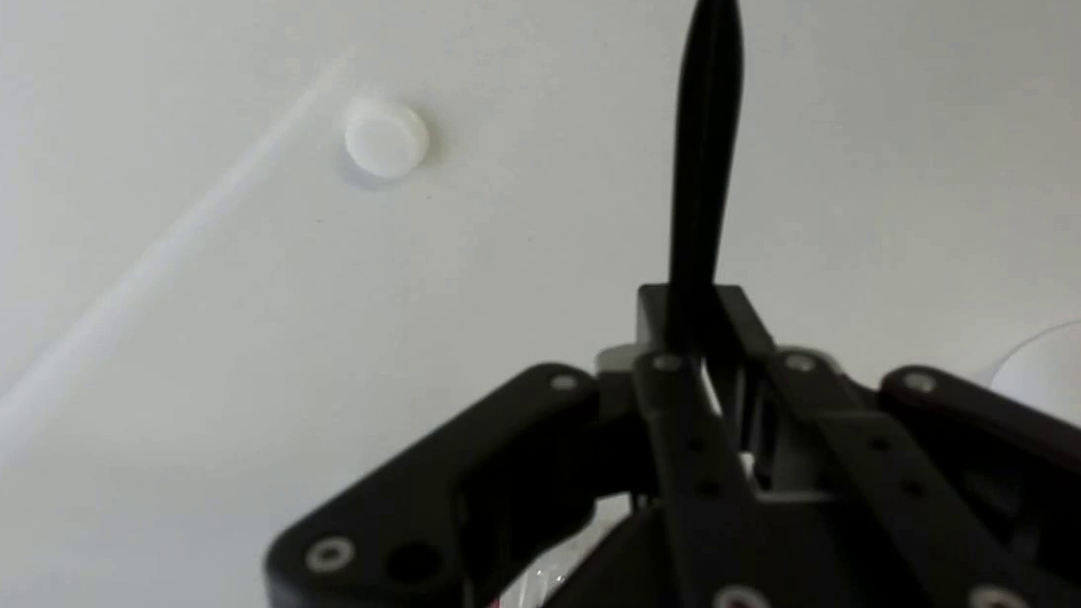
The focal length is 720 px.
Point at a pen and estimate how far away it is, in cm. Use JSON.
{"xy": [706, 126], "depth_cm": 14.0}
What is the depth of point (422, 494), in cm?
9.4
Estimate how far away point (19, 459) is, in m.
0.41
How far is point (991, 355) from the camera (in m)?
0.28
